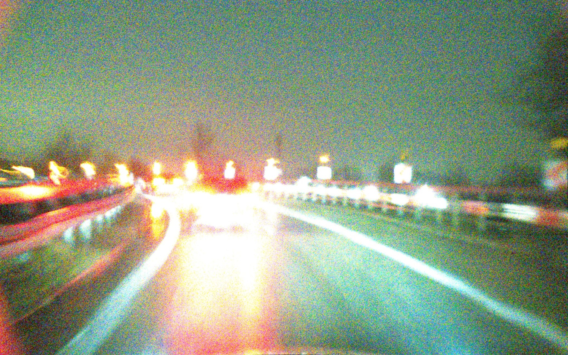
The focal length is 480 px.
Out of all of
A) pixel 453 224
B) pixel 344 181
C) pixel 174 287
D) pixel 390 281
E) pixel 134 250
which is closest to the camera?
pixel 174 287

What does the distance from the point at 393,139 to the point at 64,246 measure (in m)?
12.4

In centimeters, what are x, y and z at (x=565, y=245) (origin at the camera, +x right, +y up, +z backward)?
(523, -128, -903)

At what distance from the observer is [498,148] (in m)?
10.4

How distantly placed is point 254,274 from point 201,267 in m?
1.06

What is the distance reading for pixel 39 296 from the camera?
5.41 meters

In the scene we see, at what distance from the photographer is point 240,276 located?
7.00 m

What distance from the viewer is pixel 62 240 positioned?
7989mm

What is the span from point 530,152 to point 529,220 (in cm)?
141

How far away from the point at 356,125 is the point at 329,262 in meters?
17.7

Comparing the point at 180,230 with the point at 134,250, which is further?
the point at 180,230

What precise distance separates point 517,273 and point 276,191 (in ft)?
83.8

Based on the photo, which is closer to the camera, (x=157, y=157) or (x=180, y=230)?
(x=180, y=230)

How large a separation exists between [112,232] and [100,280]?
15.0ft

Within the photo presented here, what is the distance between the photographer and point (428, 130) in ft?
56.2

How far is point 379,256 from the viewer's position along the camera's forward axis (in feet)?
28.1

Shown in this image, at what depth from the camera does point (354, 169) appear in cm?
2495

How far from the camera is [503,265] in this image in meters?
7.95

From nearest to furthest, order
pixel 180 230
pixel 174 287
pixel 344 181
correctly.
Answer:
pixel 174 287 < pixel 180 230 < pixel 344 181

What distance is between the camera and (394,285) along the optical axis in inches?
253

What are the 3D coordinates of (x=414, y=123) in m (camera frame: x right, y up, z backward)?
(4.57, 1.76, -17.29)

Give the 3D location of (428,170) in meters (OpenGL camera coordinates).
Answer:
(5.04, 0.16, -17.26)

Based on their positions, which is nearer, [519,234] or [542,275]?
[542,275]
